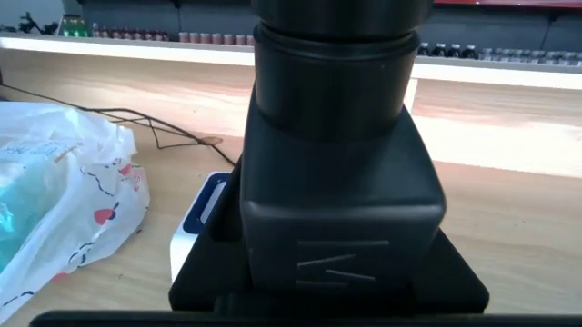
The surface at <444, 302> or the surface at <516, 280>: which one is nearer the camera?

The surface at <444, 302>

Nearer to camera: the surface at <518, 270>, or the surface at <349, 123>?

The surface at <349, 123>

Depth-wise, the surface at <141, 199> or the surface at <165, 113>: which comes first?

The surface at <141, 199>

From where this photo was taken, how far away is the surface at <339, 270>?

6.3cm

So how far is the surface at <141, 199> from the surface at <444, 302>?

39.1cm

